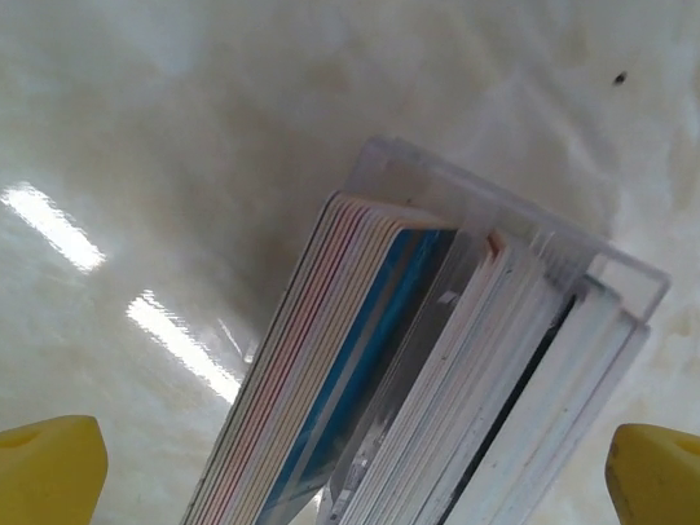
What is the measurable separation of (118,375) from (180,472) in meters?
0.044

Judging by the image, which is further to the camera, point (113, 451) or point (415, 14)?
point (113, 451)

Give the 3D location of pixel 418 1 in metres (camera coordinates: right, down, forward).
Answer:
(0.020, -0.075, 0.145)

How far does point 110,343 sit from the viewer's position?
16.1 cm

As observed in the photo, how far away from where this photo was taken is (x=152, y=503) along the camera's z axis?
0.184m

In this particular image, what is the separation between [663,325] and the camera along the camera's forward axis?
0.662 ft

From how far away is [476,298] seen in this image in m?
0.105

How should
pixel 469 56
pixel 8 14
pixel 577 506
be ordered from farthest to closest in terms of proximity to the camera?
pixel 577 506
pixel 469 56
pixel 8 14

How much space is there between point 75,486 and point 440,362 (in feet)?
0.235

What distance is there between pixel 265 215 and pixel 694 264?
164 mm

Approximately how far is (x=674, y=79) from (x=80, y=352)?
214mm

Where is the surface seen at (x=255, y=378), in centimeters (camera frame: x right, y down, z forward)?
(-1.7, 2.1, 9.2)

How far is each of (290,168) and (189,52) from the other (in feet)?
0.138

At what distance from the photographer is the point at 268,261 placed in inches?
6.38

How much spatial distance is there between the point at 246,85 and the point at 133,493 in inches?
5.74

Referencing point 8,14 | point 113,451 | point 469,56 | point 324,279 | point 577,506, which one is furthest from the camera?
point 577,506

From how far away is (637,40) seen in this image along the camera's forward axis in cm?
16.1

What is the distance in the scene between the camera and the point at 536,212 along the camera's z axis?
173 mm

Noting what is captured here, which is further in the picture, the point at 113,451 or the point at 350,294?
the point at 113,451

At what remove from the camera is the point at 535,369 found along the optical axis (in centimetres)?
11.9

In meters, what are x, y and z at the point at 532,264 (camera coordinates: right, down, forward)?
(0.039, 0.000, 0.107)

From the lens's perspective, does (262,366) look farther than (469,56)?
No

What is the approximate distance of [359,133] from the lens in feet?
0.506
